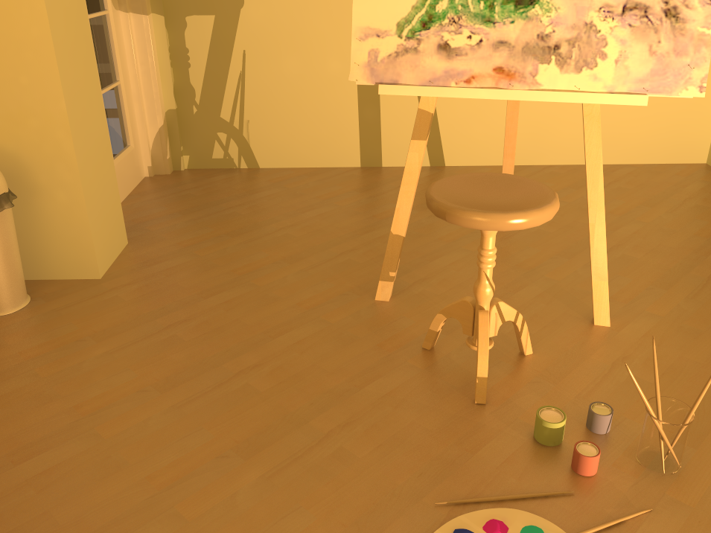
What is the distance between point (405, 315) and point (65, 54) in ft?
4.76

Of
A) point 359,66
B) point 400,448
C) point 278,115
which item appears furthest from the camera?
point 278,115

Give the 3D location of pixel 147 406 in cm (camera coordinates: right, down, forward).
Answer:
(-57, 38, 182)

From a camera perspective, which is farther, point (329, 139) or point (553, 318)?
point (329, 139)

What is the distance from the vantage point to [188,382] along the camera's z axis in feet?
6.29

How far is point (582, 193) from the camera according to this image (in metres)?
3.33

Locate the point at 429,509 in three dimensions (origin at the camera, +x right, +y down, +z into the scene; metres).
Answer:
(0.16, 0.54, 1.47)

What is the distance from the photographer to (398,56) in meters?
2.06

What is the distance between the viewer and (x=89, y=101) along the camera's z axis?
2.45 metres

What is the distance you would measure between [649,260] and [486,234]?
1187 millimetres

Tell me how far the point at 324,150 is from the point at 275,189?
1.51 feet

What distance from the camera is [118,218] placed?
8.95 feet

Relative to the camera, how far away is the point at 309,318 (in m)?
2.23

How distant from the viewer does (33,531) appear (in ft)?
4.70

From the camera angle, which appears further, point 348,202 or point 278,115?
point 278,115

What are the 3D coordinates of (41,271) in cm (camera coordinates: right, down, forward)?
(-119, 2, 251)

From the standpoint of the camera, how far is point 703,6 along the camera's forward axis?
182 cm

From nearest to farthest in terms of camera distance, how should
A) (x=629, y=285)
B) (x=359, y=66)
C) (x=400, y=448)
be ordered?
1. (x=400, y=448)
2. (x=359, y=66)
3. (x=629, y=285)

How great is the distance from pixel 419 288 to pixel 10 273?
1.42 metres

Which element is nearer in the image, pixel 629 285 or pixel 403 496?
pixel 403 496

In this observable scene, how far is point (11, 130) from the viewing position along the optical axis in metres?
2.28

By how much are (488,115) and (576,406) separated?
2237mm

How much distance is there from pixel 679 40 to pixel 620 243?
1.08 metres
